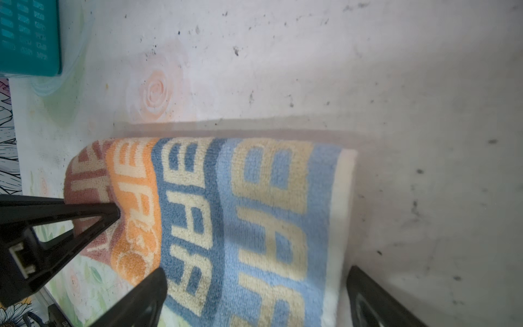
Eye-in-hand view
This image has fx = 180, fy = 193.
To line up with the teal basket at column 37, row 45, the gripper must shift left.
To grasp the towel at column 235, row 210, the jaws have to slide left.
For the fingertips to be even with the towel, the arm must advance 2.3 cm.
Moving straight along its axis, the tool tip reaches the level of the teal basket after 21.1 cm.
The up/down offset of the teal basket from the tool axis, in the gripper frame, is 11.7 cm up.
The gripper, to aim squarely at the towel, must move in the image up.
